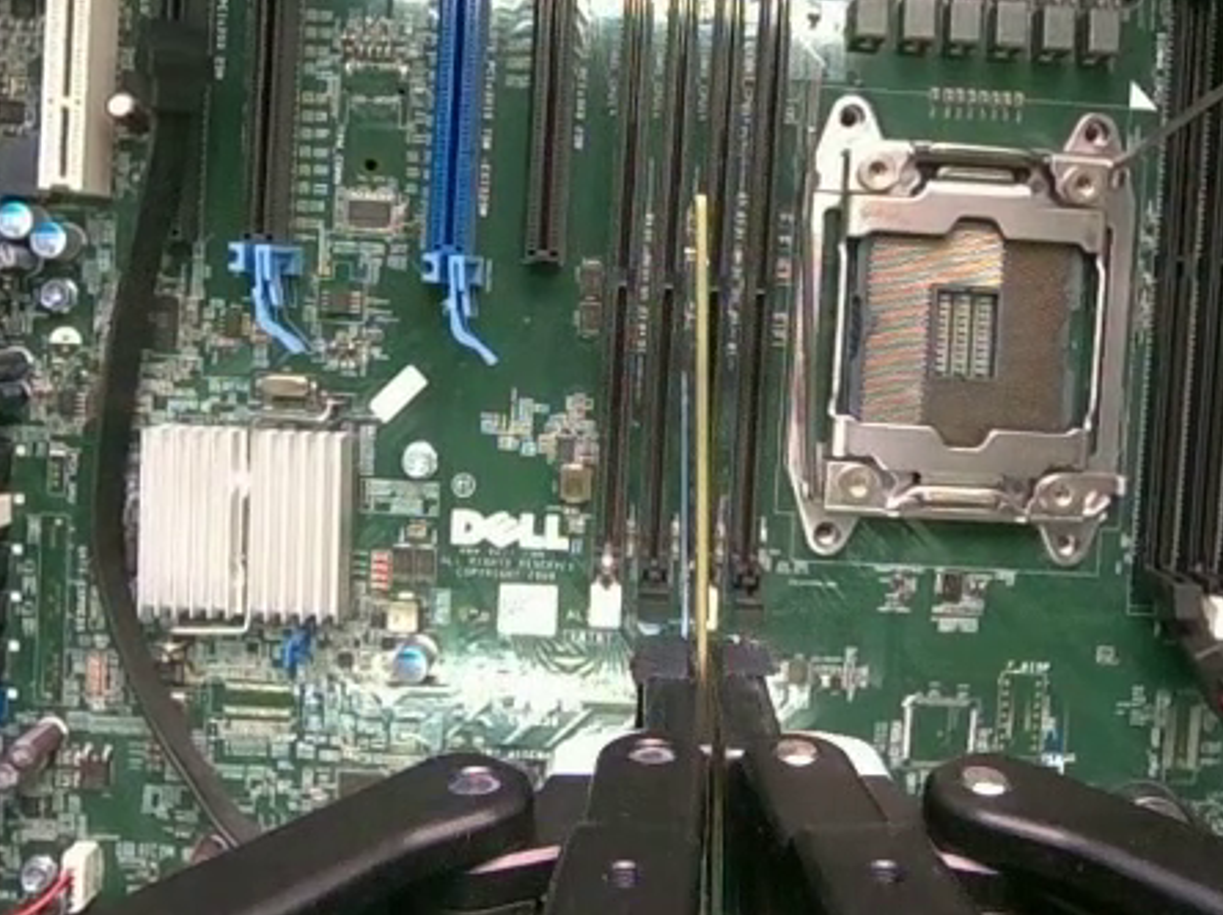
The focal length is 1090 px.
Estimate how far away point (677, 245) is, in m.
0.24
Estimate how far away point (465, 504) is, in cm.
24.5
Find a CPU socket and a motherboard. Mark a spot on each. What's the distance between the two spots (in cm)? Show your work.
CPU socket: pixel (966, 276), depth: about 24.3 cm
Motherboard: pixel (680, 251), depth: about 24.2 cm
Difference across the image: about 6.5 cm
Depth difference = 24.3 - 24.2 = 0.1 cm
Total distance = sqrt(difference across the image^2 + depth difference^2) = sqrt(6.5^2 + 0.1^2) = 6.5 cm
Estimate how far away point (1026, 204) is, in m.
0.24
